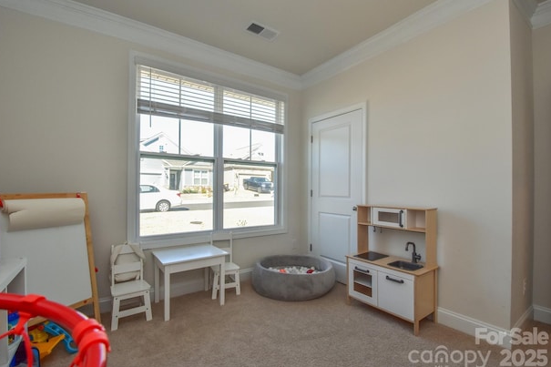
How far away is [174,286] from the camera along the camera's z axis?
9.63 feet

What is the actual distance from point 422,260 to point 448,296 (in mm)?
345

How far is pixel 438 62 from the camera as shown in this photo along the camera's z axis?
8.00 feet

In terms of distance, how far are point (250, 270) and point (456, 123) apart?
2.78 metres

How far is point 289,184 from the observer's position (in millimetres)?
3885

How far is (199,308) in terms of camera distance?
2647mm

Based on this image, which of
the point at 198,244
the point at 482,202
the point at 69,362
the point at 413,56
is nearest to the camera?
the point at 69,362

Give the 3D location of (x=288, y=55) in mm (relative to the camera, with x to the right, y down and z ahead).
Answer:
(158, -1589, 3288)

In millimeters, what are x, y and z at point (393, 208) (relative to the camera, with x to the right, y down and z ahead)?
(1132, 236, 2509)

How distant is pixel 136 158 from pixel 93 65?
937 millimetres

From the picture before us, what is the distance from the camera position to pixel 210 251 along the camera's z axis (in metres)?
2.83

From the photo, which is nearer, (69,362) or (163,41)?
(69,362)

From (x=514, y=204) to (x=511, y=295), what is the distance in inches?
27.4

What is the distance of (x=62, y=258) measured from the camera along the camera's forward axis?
2139 mm

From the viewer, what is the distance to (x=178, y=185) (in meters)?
3.07

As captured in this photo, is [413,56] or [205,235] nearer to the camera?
[413,56]

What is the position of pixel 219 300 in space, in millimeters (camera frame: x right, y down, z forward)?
(-613, 1266, 2847)

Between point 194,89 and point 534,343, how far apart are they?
154 inches

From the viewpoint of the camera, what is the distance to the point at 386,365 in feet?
5.86

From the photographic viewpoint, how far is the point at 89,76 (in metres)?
2.53

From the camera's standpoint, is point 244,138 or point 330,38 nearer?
point 330,38

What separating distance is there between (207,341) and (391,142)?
8.35 ft

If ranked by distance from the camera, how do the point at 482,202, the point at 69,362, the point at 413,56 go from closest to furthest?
the point at 69,362, the point at 482,202, the point at 413,56
